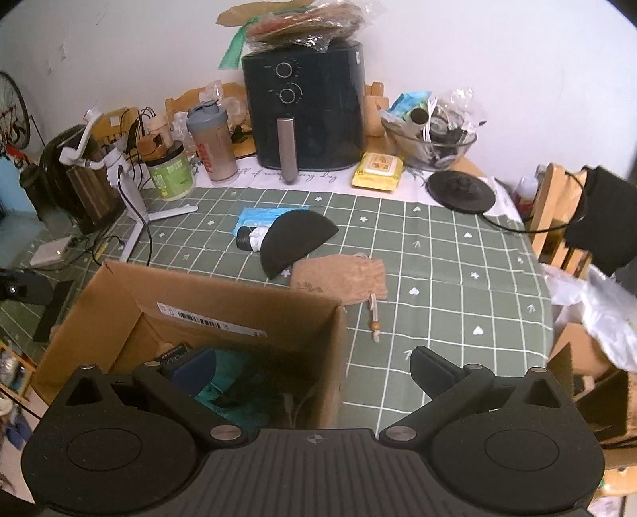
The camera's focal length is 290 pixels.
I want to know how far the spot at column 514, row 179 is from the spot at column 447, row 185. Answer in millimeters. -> I'd say 484 mm.
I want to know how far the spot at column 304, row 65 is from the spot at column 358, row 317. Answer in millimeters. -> I'd say 454 mm.
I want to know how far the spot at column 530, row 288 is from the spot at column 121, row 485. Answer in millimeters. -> I'd say 521 mm.
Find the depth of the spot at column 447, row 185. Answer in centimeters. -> I'd estimate 55.6 cm.
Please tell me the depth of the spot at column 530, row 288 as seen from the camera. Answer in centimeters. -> Close to 38.8 cm.
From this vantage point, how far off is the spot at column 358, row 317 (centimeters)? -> Roughly 39.4 cm.
